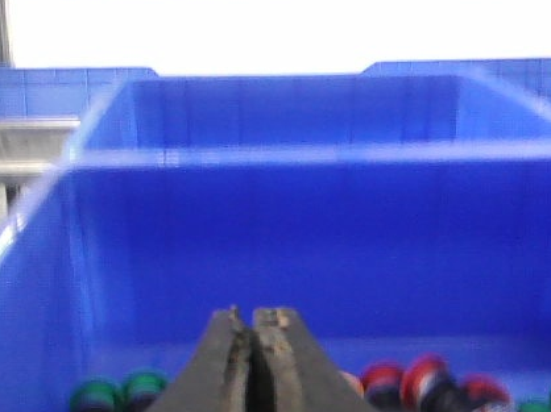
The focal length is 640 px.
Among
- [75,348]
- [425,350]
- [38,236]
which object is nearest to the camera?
[38,236]

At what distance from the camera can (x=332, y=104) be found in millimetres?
796

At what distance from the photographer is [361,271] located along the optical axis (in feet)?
1.67

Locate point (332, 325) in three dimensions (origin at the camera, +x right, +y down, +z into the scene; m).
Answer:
(0.046, 0.097, 0.527)

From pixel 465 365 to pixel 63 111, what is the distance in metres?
1.16

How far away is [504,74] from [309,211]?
1.24 metres

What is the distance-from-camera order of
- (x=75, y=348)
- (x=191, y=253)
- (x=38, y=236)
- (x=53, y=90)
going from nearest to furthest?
(x=38, y=236), (x=75, y=348), (x=191, y=253), (x=53, y=90)

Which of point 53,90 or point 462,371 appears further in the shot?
point 53,90

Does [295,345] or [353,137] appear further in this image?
[353,137]

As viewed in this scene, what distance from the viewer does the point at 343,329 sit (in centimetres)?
53.0

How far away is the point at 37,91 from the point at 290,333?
1.46 m

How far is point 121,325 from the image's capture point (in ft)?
1.68

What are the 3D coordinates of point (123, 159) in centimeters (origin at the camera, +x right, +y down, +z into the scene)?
(-11.3, -3.4, 47.4)

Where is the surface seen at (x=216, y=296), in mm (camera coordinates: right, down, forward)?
(-47, 72, 511)

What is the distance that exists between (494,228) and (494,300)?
0.06 meters

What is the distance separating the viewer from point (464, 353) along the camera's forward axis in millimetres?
529

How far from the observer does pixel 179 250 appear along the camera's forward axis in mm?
493

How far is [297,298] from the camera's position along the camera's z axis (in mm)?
516

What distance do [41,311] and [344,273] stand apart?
0.23 metres

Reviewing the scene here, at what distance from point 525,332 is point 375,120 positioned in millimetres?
345

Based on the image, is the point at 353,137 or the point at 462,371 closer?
the point at 462,371

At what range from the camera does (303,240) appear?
49.7 centimetres

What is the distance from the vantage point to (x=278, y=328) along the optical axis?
11.0 centimetres
